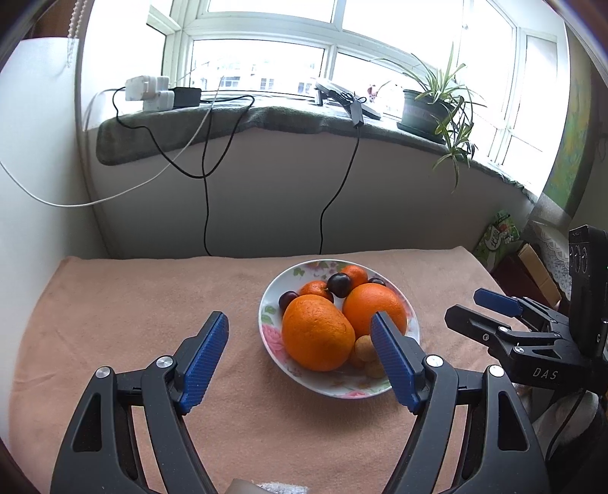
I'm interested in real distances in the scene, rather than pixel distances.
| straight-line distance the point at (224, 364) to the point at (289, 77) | 120 cm |
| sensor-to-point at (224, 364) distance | 21 cm |
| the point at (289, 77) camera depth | 91 cm |
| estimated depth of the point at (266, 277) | 31 cm |
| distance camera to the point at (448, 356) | 24 cm |
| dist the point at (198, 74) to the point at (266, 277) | 110 cm |
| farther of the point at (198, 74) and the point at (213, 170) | the point at (198, 74) |
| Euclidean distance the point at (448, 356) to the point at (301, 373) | 20 cm |
